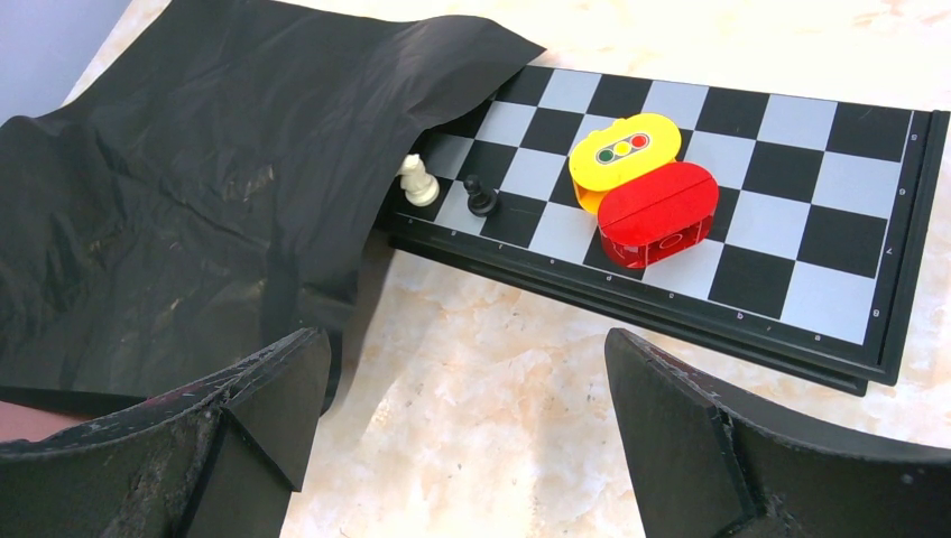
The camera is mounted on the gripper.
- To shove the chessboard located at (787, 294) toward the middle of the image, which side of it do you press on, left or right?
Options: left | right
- right
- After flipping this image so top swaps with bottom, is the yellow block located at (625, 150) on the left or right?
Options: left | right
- right
